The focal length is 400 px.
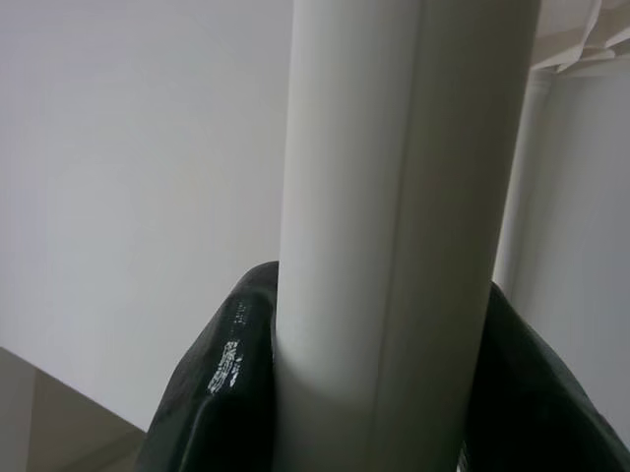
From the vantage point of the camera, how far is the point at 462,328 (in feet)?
0.196

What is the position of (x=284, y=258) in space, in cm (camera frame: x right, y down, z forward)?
(-0.5, 0.4, 6.2)

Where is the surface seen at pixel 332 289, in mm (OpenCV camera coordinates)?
(2, 8, 57)

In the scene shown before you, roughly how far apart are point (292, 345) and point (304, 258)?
0.014 metres

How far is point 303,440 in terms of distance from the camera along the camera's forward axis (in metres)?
0.061

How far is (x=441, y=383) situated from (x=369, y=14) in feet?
0.177

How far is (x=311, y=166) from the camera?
58mm

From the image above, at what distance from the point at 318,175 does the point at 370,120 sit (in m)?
0.010

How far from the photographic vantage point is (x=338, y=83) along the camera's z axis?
2.19 inches

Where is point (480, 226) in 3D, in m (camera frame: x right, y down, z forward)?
(0.023, -0.001, 0.058)

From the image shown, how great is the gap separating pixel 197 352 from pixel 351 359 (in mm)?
24

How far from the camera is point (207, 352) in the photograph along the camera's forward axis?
6.0 centimetres

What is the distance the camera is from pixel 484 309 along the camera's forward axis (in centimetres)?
6.2

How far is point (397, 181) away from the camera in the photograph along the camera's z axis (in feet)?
0.180

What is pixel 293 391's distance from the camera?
0.061 meters

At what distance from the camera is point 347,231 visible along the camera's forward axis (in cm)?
5.6

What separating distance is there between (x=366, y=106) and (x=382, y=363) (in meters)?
0.036
